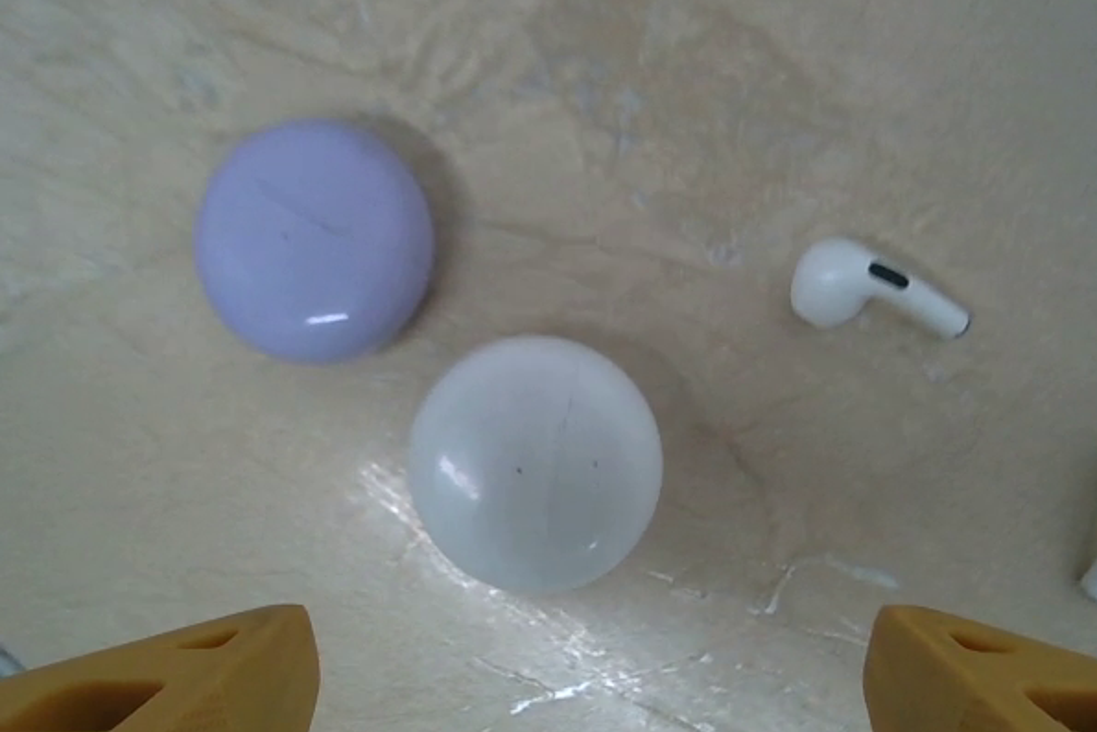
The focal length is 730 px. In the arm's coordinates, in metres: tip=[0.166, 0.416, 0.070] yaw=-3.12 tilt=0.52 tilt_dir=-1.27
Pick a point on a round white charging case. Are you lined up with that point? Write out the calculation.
Round white charging case: pixel (535, 460)
Spot straight below the gripper: (627, 567)
Error right in the image ≈ -0.016 m
Error up in the image ≈ 0.020 m
Image right, in the arm's axes = (cos(yaw), sin(yaw)) = (cos(-3.12), sin(-3.12)) = (-1.000, -0.022)
Image up, in the arm's axes = (-sin(yaw), cos(yaw)) = (0.022, -1.000)
Move = error right * image right + error up * image up = -0.016 * (-1.000, -0.022) + 0.020 * (0.022, -1.000) = (0.016, -0.020) m
New position = tip + move = (0.166, 0.416) + (0.016, -0.020) = (0.182, 0.396) m
Length of the move = sqrt(0.016^2 + (-0.020)^2) = 0.026 m
Lined up (within 0.02 m)? 0.026 >= 0.02, so no
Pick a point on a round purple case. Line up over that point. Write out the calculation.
Round purple case: pixel (316, 236)
Spot straight below the gripper: (627, 567)
Error right in the image ≈ -0.060 m
Error up in the image ≈ 0.062 m
Image right, in the arm's axes = (cos(yaw), sin(yaw)) = (cos(-3.12), sin(-3.12)) = (-1.000, -0.022)
Image up, in the arm's axes = (-sin(yaw), cos(yaw)) = (0.022, -1.000)
Move = error right * image right + error up * image up = -0.060 * (-1.000, -0.022) + 0.062 * (0.022, -1.000) = (0.061, -0.061) m
New position = tip + move = (0.166, 0.416) + (0.061, -0.061) = (0.227, 0.355) m
Length of the move = sqrt(0.061^2 + (-0.061)^2) = 0.086 m
Lined up to begin with (within 0.02 m)? 0.086 >= 0.02, so no
